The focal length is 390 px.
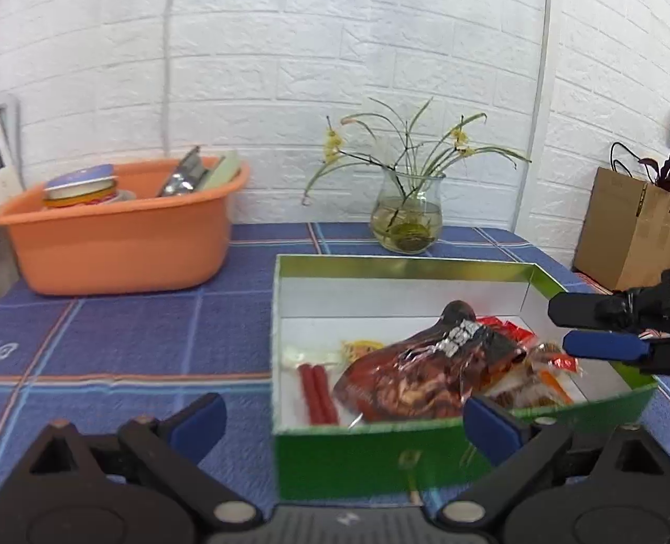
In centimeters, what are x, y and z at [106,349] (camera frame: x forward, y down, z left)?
(31.6, 6.8, 21.4)

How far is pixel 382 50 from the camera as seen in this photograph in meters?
0.559

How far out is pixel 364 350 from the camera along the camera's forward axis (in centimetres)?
31.9

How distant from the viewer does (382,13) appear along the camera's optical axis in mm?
530

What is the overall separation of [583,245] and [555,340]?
0.572 metres

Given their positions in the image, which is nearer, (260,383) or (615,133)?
(260,383)

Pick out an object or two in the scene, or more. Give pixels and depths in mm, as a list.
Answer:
- dark red foil snack bag (408, 379): 255 mm
- blue checked cloth (103, 343): 324 mm
- green box (391, 458): 190 mm
- orange basin (119, 247): 363 mm
- brown paper bag (627, 237): 643 mm

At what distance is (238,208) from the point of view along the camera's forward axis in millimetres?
633

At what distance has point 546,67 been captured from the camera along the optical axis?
0.595 meters

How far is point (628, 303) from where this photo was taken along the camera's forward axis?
0.145 metres

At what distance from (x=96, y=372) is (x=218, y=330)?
4.91 inches

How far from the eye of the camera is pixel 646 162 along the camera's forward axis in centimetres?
59.2

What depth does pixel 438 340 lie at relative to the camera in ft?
0.941

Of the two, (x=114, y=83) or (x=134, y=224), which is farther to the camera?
(x=114, y=83)

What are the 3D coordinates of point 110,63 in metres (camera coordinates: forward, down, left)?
(0.482, -0.338, 0.358)

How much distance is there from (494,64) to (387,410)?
63.4 centimetres

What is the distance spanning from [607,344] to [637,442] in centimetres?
16.5

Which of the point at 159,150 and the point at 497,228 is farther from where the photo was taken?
the point at 497,228
